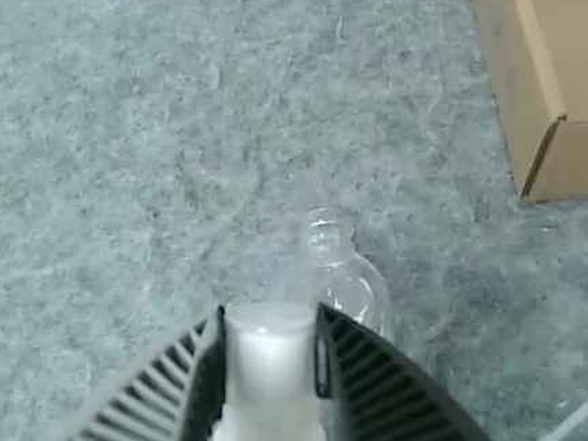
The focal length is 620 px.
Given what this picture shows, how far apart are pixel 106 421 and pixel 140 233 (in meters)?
0.188

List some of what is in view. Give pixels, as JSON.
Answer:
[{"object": "frosted clear bottle", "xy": [350, 285]}]

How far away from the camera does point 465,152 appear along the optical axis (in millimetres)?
265

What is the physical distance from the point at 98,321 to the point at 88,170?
7.4cm

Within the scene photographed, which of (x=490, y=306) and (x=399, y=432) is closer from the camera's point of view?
(x=399, y=432)

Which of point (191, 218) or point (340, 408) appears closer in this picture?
point (340, 408)

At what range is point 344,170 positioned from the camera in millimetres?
273

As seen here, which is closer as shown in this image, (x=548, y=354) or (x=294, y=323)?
(x=294, y=323)

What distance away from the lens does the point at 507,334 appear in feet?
0.745

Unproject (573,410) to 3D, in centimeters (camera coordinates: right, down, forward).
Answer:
(9.7, 6.6, 21.3)

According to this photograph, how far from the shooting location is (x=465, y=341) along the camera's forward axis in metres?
0.228

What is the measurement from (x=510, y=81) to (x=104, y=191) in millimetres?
184

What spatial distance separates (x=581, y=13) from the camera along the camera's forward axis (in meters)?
0.299

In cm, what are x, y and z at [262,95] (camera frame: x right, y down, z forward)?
(-1.5, -6.0, 29.6)

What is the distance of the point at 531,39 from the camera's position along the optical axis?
0.225 metres

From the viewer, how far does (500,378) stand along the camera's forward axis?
0.719 ft

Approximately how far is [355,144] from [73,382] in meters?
0.156

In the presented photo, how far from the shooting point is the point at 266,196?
277mm
